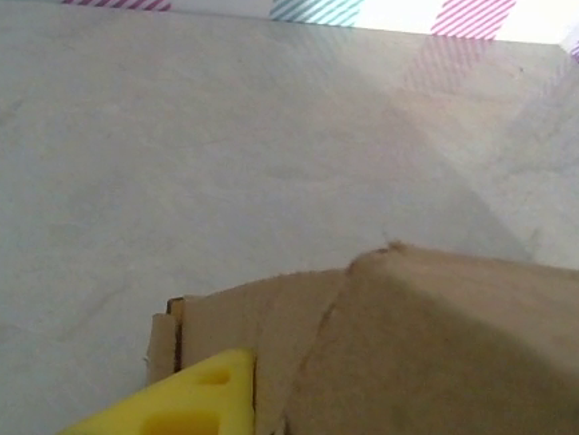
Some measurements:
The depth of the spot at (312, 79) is 0.411 m.
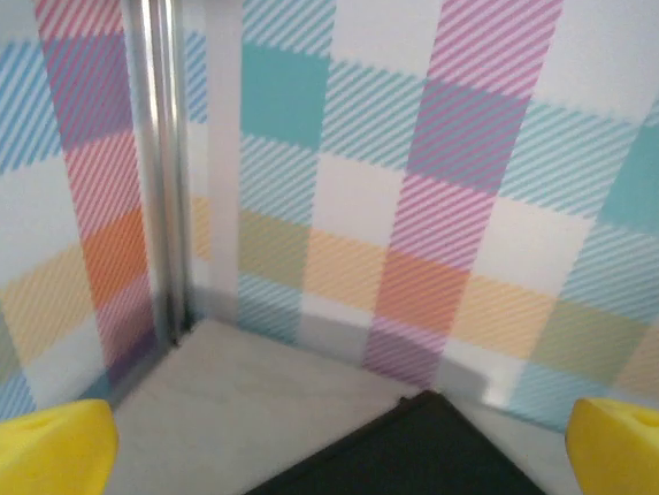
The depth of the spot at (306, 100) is 0.427 m.
